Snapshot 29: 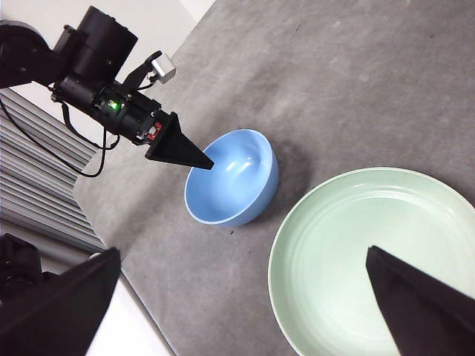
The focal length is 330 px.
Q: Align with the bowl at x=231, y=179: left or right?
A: Left
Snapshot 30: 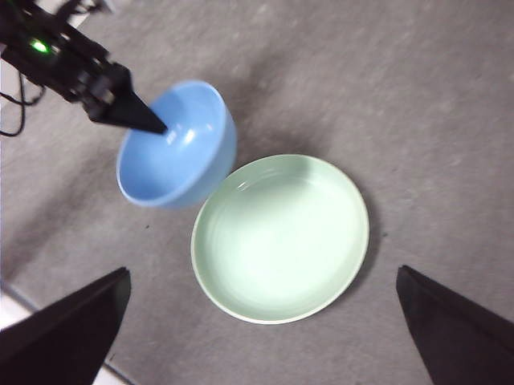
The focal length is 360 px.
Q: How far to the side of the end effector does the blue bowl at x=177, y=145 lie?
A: Left by 10.0 centimetres
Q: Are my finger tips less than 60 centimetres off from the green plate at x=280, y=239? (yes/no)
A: Yes
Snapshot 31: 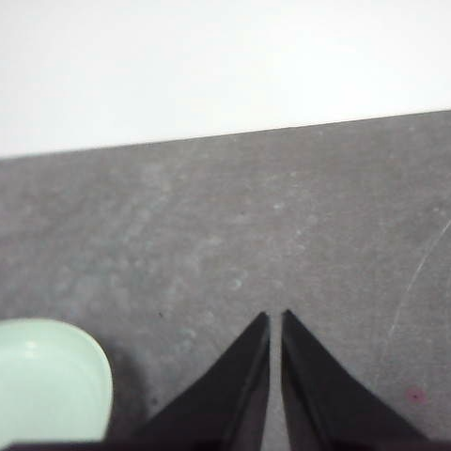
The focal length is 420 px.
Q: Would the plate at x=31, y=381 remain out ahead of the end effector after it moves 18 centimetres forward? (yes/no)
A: No
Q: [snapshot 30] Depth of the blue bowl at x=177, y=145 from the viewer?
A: 42.0 centimetres
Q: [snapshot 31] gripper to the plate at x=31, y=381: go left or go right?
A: Left
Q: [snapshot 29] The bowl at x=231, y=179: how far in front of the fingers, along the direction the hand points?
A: 33.6 centimetres
